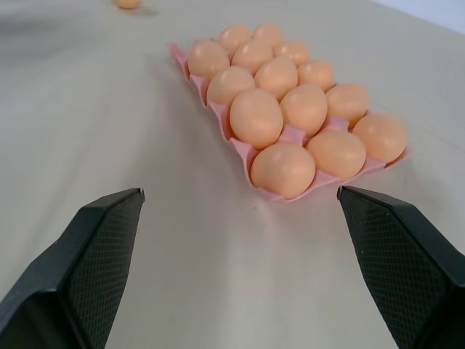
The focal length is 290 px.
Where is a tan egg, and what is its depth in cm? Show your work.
Location: (381, 131)
Endpoints: (367, 115), (398, 156)
Span in pixels = sqrt((398 - 367)^2 + (156 - 115)^2) = 51 px
True span: about 4.0 cm
Distance = focal length * true span / span in pixels = 290 * 4.0 / 51 = 22.7 cm
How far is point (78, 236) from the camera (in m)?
0.06
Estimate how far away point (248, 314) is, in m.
0.16
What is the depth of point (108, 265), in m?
0.07
